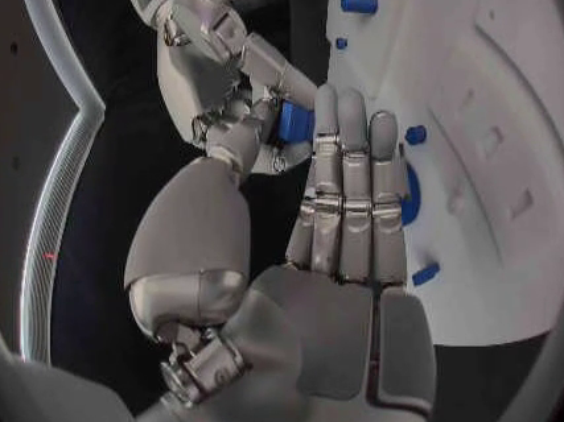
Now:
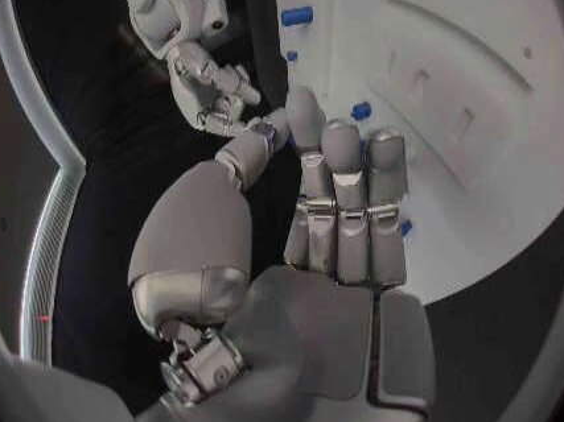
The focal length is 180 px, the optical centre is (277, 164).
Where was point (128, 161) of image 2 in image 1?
[149, 111]
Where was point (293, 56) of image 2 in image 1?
[343, 44]
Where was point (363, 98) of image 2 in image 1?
[421, 121]
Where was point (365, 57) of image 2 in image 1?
[433, 79]
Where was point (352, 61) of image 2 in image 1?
[415, 75]
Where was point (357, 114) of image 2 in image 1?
[411, 138]
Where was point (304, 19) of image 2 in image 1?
[365, 8]
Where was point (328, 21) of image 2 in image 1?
[395, 21]
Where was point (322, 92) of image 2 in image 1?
[371, 95]
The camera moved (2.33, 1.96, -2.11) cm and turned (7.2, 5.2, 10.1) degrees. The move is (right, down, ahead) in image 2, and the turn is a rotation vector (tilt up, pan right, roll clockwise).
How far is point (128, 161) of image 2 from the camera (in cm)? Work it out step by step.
In image 1: (149, 111)
Lens distortion: too large to triangulate
Depth by eye ≈ 105.1 cm
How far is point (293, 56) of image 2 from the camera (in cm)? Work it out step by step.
In image 1: (343, 44)
Lens distortion: too large to triangulate
Depth by eye ≈ 26.1 cm
